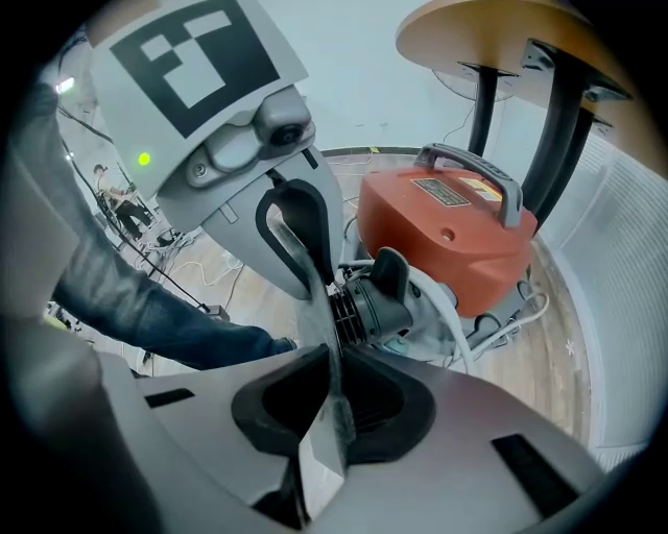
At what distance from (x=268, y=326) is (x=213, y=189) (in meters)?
0.595

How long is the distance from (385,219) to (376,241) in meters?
0.028

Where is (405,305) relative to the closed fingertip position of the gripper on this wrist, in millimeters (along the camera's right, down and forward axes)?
(63, -22, 15)

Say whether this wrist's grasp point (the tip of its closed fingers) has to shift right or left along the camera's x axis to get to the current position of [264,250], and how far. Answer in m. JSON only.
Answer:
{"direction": "left", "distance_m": 0.042}

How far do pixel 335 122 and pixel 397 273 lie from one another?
6.566 ft

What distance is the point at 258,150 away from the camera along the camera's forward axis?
6.6cm

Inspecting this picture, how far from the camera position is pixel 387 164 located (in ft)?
4.215

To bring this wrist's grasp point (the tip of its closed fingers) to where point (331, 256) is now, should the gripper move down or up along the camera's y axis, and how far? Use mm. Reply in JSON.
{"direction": "up", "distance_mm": 63}

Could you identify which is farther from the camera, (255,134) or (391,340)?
(391,340)

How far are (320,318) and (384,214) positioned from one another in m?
0.107

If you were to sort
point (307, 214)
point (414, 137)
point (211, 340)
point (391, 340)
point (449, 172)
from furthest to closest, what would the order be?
1. point (414, 137)
2. point (211, 340)
3. point (449, 172)
4. point (391, 340)
5. point (307, 214)

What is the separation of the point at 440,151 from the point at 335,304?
20.0 centimetres

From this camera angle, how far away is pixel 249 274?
2.342ft

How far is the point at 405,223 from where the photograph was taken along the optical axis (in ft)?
0.378

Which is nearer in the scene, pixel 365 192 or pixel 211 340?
pixel 365 192

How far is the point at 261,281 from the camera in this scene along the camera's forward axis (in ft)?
2.241

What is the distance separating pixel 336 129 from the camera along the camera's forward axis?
1403mm

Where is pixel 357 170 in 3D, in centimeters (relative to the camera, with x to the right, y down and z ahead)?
(17.8, -85.9, 125.4)

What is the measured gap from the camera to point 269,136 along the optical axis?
6.1 cm

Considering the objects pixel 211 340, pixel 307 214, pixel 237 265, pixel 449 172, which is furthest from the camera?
pixel 237 265

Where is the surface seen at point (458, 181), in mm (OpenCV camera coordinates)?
(158, -112, 160)

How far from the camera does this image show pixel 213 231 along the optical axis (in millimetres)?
78

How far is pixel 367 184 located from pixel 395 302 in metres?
0.125

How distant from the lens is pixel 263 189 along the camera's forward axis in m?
0.089

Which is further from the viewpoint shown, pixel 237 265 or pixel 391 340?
pixel 237 265

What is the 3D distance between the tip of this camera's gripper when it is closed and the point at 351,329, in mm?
26

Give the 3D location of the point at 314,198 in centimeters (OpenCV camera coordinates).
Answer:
(-1.7, -5.1, 11.0)
